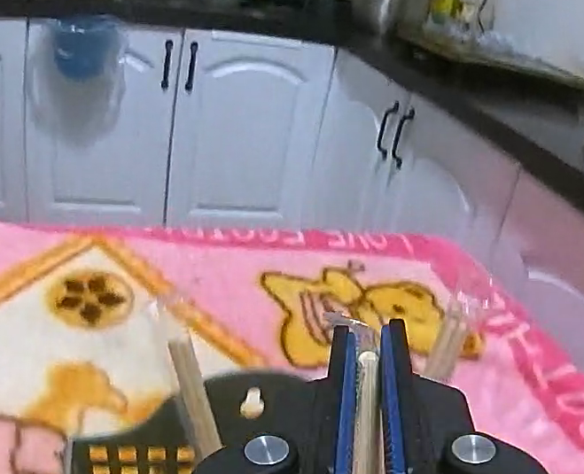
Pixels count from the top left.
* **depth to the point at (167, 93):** 136.2 cm
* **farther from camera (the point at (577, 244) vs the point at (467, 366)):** The point at (577, 244)
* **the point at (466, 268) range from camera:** 68.8 cm
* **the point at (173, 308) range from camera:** 52.1 cm
